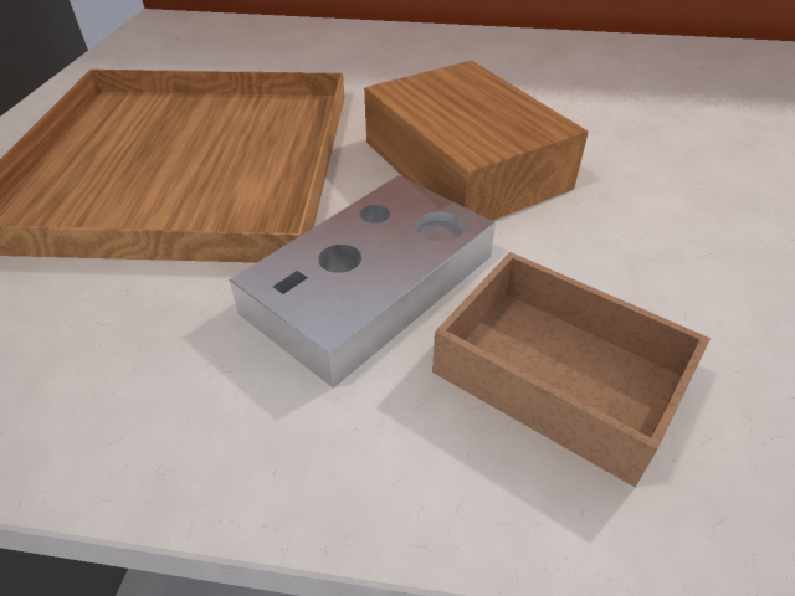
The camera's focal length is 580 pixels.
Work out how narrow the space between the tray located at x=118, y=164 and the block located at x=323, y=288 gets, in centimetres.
Around 0.5 cm
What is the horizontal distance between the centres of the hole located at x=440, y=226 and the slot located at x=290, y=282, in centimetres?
Around 10.7 cm
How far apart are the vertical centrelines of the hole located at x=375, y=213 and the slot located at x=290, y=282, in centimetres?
Around 8.4 cm
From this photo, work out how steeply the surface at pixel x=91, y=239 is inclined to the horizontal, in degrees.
Around 90°
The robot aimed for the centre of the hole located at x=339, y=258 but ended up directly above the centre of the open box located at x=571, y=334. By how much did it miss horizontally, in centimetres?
Around 14.6 cm
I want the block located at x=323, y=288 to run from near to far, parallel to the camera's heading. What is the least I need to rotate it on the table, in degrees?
Around 42°
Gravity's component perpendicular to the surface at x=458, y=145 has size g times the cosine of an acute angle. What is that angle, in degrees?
Around 0°
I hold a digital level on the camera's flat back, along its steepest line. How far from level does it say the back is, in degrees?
Around 46°
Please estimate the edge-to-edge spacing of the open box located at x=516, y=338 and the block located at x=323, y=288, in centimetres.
Around 2.7 cm
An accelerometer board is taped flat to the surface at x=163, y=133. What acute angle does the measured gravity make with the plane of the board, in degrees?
Around 90°
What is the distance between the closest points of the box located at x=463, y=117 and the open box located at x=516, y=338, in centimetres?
Around 6.7 cm
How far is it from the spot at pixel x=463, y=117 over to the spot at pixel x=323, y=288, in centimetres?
Around 19.5 cm
